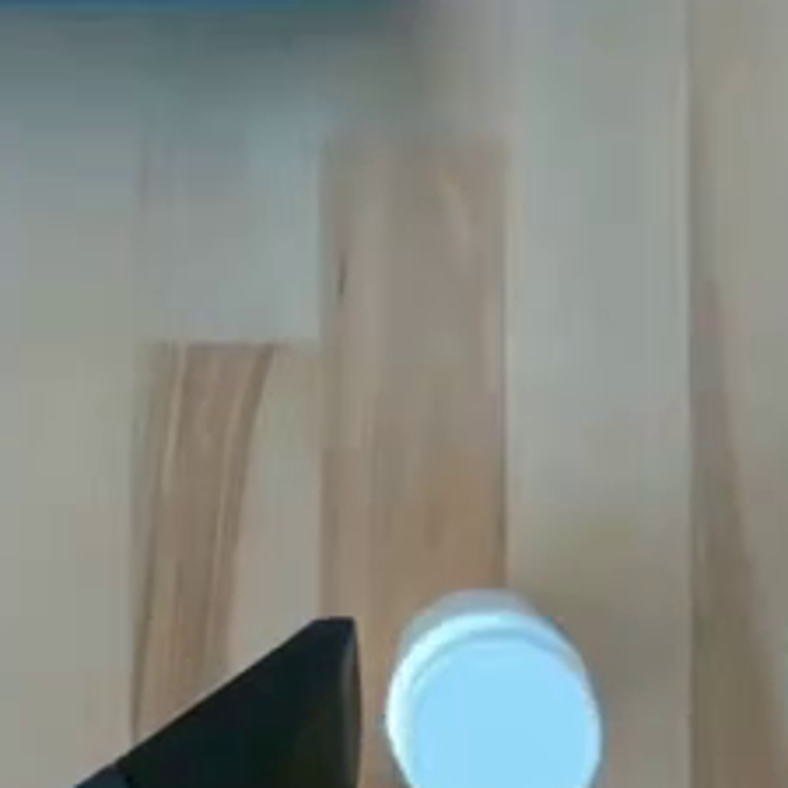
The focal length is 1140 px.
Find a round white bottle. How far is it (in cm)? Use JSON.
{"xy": [495, 723], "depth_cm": 20.0}
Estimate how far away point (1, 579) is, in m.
0.264
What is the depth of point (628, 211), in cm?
27.3
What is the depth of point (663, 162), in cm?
27.3
